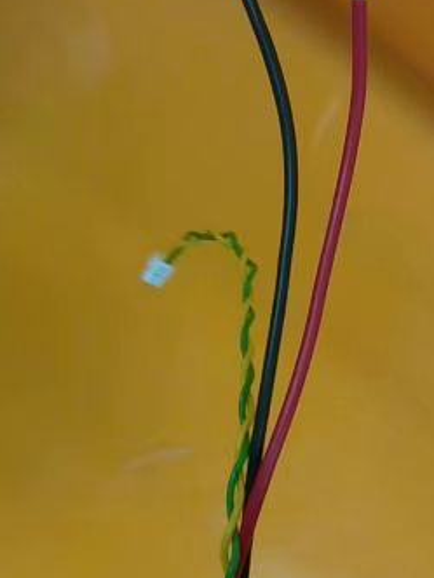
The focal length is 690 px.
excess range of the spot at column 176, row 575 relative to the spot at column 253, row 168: 1.3 inches
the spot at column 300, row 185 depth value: 7.6 inches
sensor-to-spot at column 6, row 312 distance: 8.3 inches
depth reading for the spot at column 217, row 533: 8.7 inches
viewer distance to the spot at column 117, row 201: 7.9 inches
